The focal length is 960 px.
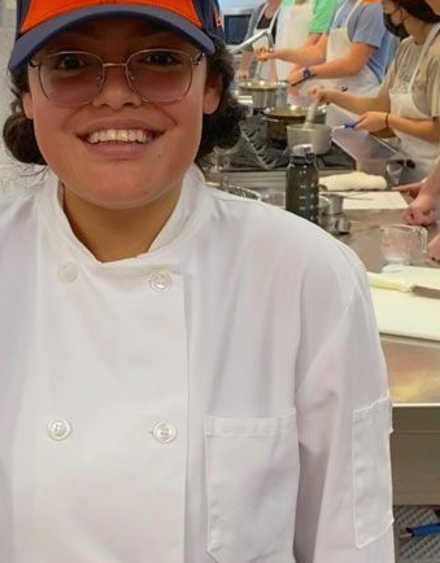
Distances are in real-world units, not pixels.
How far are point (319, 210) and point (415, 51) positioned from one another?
61.1 inches

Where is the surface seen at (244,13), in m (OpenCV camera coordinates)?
(0.21, -2.24, 7.93)

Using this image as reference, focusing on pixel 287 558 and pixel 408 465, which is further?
pixel 408 465

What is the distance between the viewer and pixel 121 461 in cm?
94

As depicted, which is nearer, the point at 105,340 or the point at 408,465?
the point at 105,340

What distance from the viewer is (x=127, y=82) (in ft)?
2.94

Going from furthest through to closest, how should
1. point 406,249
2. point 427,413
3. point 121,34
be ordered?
point 406,249 > point 427,413 > point 121,34

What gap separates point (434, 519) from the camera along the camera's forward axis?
2411 mm

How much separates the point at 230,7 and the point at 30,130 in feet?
25.2

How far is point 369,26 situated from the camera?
15.5 feet

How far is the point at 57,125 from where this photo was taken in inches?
35.7

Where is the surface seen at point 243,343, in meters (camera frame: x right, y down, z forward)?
(0.02, 0.06, 0.99)

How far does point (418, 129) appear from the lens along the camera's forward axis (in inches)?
136

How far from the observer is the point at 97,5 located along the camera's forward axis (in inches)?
33.7

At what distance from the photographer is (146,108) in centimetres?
90

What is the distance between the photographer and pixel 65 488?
3.09 feet

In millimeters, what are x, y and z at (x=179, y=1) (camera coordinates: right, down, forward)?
(-38, -265, 895)

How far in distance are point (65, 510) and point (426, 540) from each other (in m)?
1.55

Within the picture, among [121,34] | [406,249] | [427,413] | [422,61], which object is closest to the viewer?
[121,34]

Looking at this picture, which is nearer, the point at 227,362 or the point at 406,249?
the point at 227,362

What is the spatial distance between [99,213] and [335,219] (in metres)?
1.55

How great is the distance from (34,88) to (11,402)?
31 cm

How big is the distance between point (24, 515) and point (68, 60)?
442 mm
